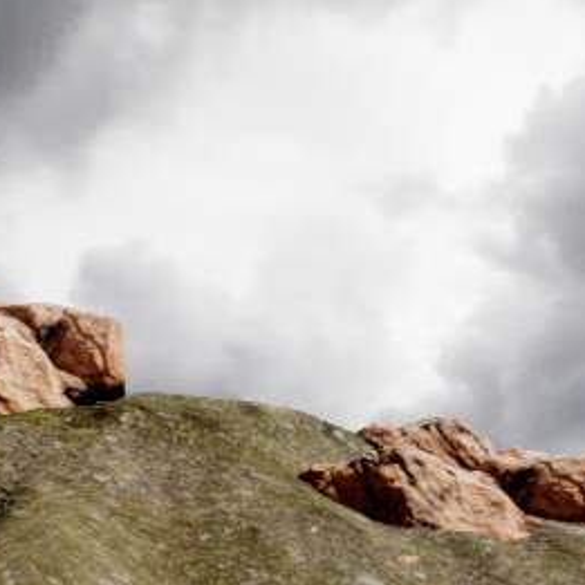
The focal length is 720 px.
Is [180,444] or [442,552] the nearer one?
[442,552]

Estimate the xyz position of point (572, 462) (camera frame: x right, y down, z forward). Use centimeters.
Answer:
(2297, 1423, 5599)

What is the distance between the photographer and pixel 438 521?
50.0 m

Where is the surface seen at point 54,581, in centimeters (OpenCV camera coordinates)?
(-961, 1188, 2798)

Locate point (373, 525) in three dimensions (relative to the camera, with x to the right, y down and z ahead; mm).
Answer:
(5768, 16843, 48665)

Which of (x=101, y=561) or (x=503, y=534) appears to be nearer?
(x=101, y=561)

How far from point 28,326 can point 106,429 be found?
1530cm

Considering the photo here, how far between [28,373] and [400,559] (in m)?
39.5

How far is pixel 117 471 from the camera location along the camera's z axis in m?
51.7

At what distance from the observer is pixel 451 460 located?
7502 cm

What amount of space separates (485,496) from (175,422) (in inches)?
1114

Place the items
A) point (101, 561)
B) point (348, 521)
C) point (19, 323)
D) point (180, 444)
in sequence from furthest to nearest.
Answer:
point (19, 323) > point (180, 444) > point (348, 521) > point (101, 561)

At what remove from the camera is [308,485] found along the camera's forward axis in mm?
55728

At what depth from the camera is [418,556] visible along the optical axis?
42.8 meters

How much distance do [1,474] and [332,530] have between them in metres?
23.1

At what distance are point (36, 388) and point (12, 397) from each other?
272 centimetres

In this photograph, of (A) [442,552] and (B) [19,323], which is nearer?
(A) [442,552]

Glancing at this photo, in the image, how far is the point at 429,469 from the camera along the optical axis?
5501cm

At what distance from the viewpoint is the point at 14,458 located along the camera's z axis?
169ft

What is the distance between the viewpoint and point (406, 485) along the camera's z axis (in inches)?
2069

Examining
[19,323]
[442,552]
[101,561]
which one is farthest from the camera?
[19,323]

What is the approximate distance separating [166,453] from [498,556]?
28.3 metres

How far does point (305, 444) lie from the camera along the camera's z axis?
2750 inches
